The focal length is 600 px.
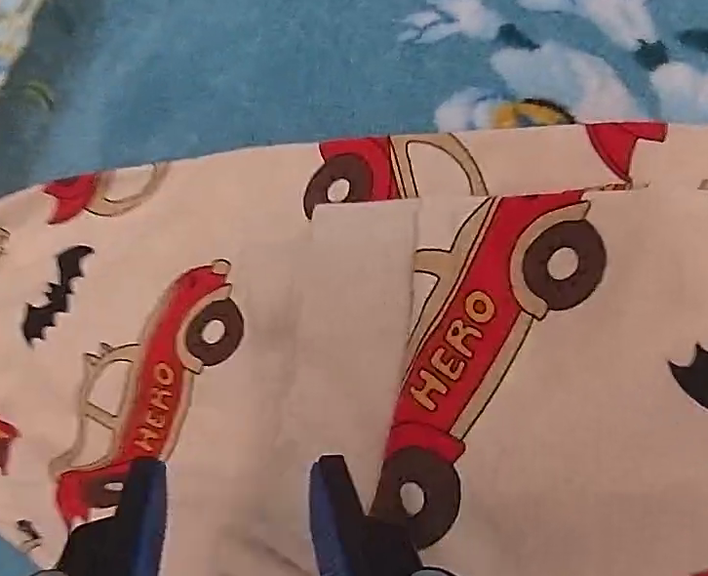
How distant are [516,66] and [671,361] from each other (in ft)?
0.308

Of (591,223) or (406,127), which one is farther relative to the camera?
(406,127)

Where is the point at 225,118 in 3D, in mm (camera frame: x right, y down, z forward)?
(-46, -63, 214)

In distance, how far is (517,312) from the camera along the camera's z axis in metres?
0.143

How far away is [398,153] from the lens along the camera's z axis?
17.8 centimetres

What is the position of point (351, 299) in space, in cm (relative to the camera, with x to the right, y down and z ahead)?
(-0.1, 0.3, 16.7)

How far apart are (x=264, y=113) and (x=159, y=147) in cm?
5.2

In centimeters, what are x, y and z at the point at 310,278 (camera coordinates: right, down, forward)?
(-1.3, -0.3, 17.6)

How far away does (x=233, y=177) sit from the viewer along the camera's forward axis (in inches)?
8.03

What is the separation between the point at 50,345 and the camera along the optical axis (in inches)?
8.73

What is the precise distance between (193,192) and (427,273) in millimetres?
99

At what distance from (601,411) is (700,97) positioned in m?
0.088

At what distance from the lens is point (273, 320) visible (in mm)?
181

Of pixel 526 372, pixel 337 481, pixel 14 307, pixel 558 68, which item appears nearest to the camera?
pixel 337 481

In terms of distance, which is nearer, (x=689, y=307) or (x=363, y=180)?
(x=689, y=307)

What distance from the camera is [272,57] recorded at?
20.8 centimetres

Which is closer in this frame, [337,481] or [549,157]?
[337,481]

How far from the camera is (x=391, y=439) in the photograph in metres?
0.151

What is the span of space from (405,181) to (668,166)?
2.99 inches

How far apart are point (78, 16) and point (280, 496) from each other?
270 mm

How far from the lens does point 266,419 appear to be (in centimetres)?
17.3

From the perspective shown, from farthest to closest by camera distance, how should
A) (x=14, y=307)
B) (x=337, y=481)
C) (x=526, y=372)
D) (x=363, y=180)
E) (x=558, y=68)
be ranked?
(x=14, y=307), (x=363, y=180), (x=558, y=68), (x=526, y=372), (x=337, y=481)

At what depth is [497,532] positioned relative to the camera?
0.432 ft
